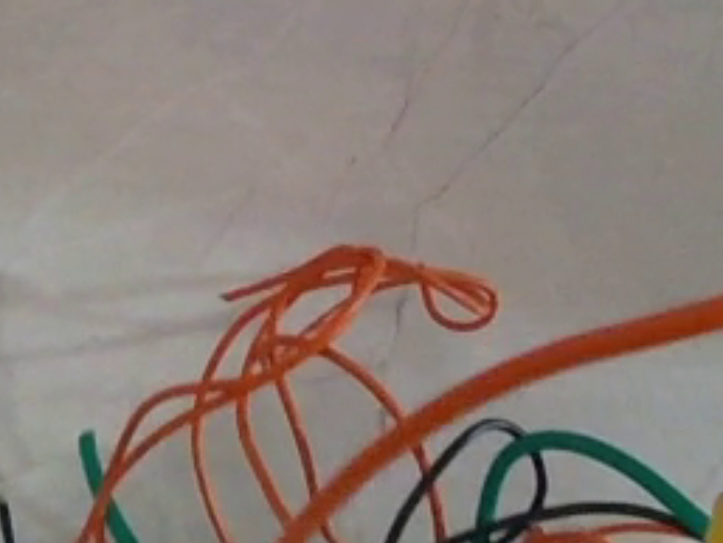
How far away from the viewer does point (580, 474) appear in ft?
0.776

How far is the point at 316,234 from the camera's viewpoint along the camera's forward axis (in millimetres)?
236

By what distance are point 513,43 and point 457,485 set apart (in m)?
0.103

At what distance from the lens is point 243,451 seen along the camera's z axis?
22.0 centimetres

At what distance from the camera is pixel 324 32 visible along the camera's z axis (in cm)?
24.9

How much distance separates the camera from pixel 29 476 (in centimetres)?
20.9

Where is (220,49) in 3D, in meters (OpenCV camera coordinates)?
(-0.031, -0.050, 0.242)

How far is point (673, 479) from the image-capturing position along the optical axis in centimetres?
24.1

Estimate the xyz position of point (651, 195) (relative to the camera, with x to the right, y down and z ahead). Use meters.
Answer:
(0.066, -0.018, 0.258)

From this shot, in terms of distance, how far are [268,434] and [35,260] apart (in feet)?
0.191

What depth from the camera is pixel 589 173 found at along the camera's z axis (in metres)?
0.256

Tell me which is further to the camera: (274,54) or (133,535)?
(274,54)

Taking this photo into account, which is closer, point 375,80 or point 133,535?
point 133,535

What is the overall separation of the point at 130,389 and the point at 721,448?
0.125 meters

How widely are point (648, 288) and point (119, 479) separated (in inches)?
4.78

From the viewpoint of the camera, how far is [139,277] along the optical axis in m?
0.224

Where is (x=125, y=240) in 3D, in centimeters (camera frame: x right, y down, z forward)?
(-4.9, -0.6, 22.5)

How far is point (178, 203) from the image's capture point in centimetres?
23.0

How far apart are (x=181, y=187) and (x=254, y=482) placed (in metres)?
0.062

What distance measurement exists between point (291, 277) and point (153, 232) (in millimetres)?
30
